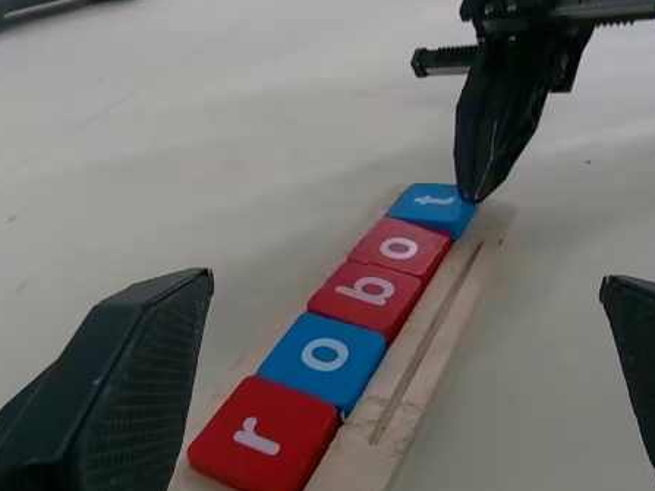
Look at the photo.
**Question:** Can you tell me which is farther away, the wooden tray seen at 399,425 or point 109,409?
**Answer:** The wooden tray seen at 399,425 is farther.

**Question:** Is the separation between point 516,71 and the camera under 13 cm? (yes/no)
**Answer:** No.

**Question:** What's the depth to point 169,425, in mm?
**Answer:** It's 81 mm away.

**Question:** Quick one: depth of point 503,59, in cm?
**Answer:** I'd say 24.3 cm.

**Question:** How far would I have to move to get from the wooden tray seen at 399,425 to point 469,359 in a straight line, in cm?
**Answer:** It comes to 4.2 cm.

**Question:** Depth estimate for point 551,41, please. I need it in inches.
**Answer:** 9.3 in.

